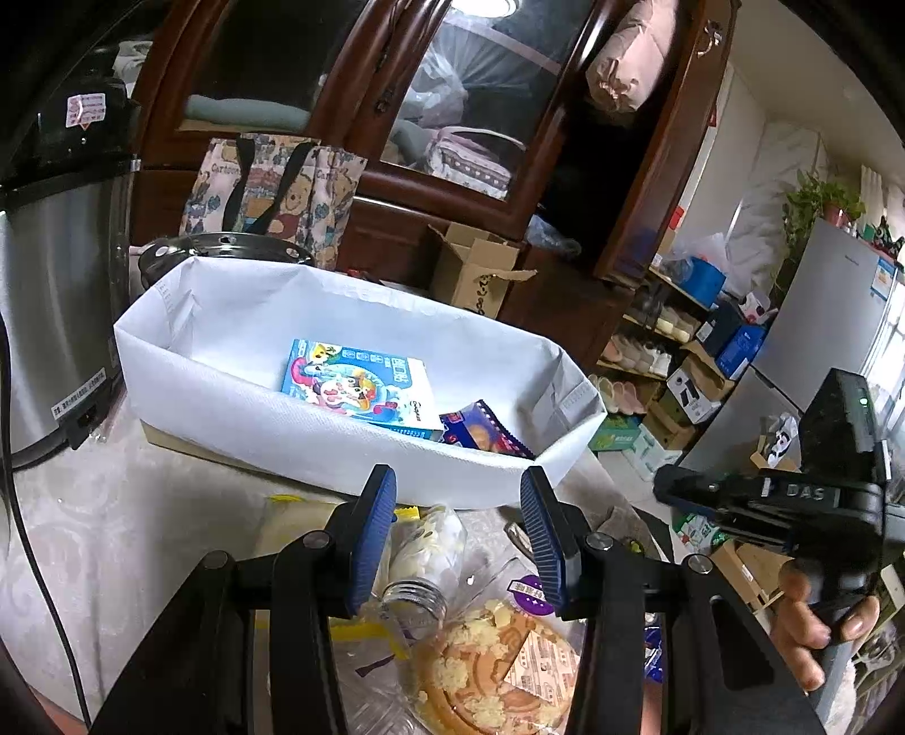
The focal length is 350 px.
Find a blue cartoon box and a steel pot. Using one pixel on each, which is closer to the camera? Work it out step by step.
Blue cartoon box: pixel (357, 385), depth ~ 23.1 cm
Steel pot: pixel (227, 246), depth ~ 35.7 cm
Comparison: 23.1 < 35.7
Closer to the camera: blue cartoon box
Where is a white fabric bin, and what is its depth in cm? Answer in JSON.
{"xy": [238, 396], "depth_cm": 14.2}
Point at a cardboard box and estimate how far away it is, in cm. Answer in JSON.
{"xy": [481, 272], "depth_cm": 52.3}
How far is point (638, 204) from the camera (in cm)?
48.0
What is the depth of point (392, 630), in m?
0.123
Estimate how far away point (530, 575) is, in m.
0.170
